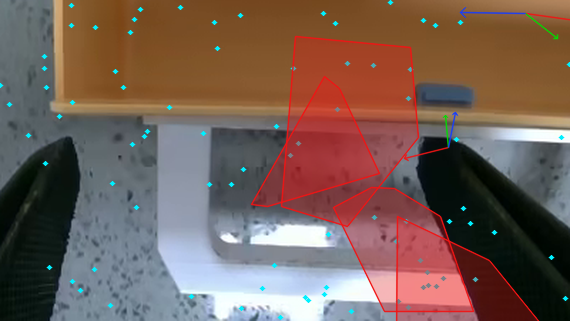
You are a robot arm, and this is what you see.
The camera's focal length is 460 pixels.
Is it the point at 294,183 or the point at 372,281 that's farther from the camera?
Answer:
point at 294,183
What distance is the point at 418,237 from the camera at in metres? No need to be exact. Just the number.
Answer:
0.18
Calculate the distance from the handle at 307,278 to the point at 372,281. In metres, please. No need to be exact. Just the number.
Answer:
0.02
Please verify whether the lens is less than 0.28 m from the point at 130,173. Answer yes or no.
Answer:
Yes.
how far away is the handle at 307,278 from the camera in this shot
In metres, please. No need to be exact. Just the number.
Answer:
0.15
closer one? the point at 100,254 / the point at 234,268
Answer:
point at 234,268
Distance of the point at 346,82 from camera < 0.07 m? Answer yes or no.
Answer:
No.
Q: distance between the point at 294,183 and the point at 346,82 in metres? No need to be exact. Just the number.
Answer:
0.04
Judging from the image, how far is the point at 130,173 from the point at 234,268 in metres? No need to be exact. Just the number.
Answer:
0.06
